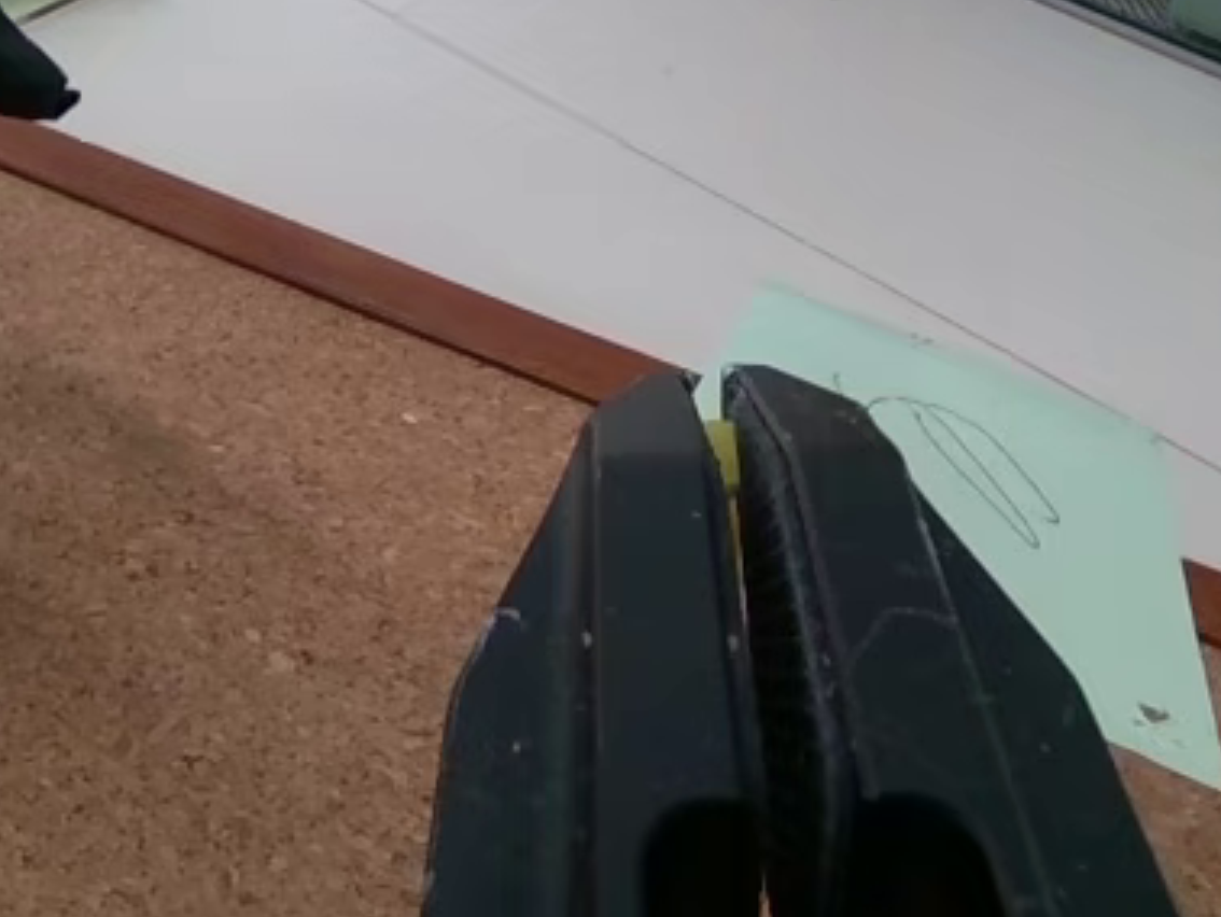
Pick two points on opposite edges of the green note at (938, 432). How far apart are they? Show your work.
Physical span ≈ 11.4 cm
Edges: (767, 295), (1198, 640)
Apparent span = √((1198 − 767)² + (640 − 295)²) = 552 px
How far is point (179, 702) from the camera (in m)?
0.181
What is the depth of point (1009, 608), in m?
0.069
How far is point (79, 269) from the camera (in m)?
0.255
